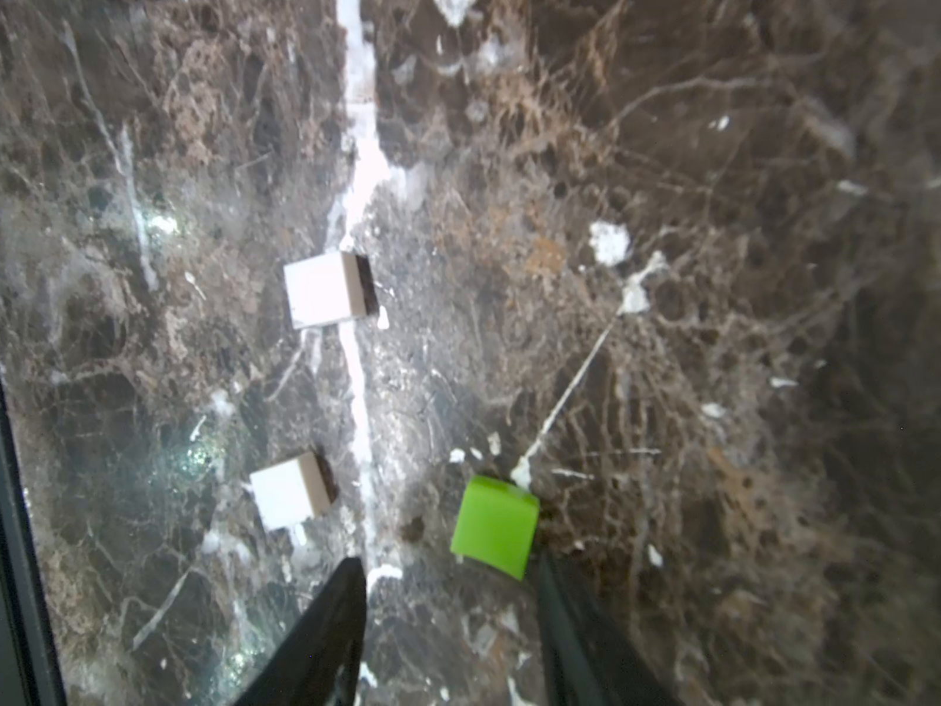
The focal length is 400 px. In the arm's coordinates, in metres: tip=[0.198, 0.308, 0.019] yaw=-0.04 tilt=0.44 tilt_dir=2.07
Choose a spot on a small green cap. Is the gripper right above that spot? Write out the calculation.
Small green cap: at (496, 523)
Spot straight below the gripper: (465, 551)
Offset right in the image ≈ 0.009 m
Offset up in the image ≈ 0.012 m
Image right, in the arm's axes = (cos(yaw), sin(yaw)) = (cos(-0.04), sin(-0.04)) = (0.999, -0.040)
Image up, in the arm's axes = (-sin(yaw), cos(yaw)) = (0.040, 0.999)
Move = offset right × image right + offset up × image up = 0.009 × (0.999, -0.040) + 0.012 × (0.040, 0.999) = (0.009, 0.012) m
New position = tip + move = (0.198, 0.308) + (0.009, 0.012) = (0.207, 0.320) m
Length of the move = √(0.009² + 0.012²) = 0.015 m
Lined up (within 0.02 m)? 0.015 < 0.02, so yes
